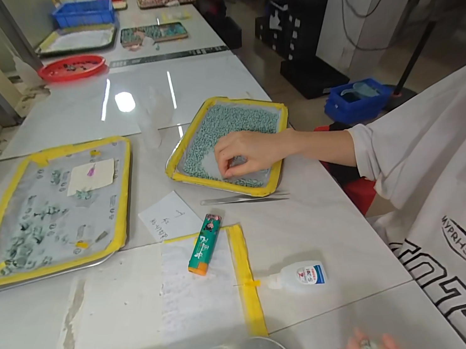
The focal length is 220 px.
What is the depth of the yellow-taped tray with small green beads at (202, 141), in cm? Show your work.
Endpoints: (167, 159), (280, 178)
Physical span ≈ 22.1 cm
Span in pixels = √((280 − 167)² + (178 − 159)²) = 115 px
Depth = focal length × physical span / span in pixels = 220 × 22.1 / 115 = 42.3 cm
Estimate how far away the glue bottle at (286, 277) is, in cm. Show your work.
Endpoints: (247, 285), (325, 272)
Physical span ≈ 9.2 cm
Span in pixels = √((325 − 247)² + (285 − 272)²) = 79 px
Depth = focal length × physical span / span in pixels = 220 × 9.2 / 79 = 25.6 cm
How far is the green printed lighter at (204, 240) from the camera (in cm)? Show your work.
Endpoints: (215, 215), (195, 273)
Physical span ≈ 8.2 cm
Span in pixels = √((215 − 195)² + (273 − 215)²) = 61 px
Depth = focal length × physical span / span in pixels = 220 × 8.2 / 61 = 29.6 cm
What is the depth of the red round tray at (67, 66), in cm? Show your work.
Endpoints: (37, 74), (105, 60)
Physical span ≈ 22.5 cm
Span in pixels = √((105 − 37)² + (74 − 60)²) = 69 px
Depth = focal length × physical span / span in pixels = 220 × 22.5 / 69 = 71.7 cm
